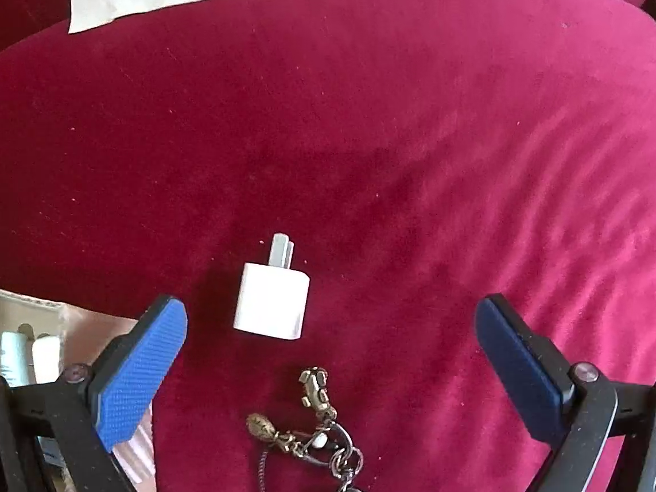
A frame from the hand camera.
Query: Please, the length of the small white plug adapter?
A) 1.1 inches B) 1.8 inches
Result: B
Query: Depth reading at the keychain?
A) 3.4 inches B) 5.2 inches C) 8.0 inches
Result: B
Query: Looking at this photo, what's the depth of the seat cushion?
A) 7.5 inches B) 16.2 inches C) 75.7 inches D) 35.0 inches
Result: A
